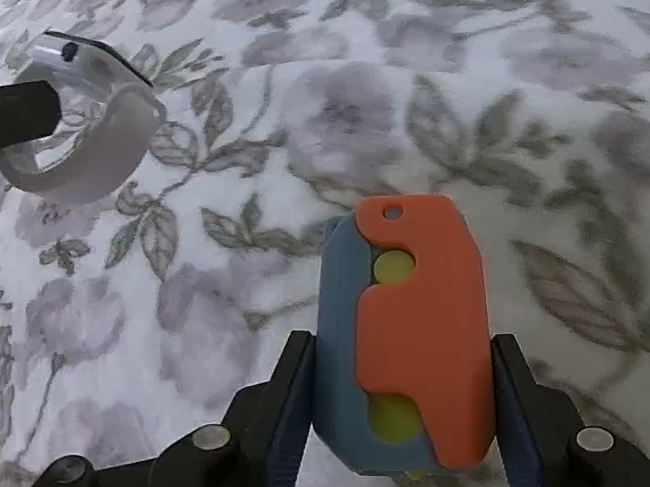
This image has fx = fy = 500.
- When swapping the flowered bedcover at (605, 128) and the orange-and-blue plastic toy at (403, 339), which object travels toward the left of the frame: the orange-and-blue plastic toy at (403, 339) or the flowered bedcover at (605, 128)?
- The flowered bedcover.
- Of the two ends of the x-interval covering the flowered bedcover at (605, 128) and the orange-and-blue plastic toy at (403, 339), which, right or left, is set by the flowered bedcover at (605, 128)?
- Right.
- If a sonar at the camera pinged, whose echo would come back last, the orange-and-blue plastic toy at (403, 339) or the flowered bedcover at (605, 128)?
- The flowered bedcover.
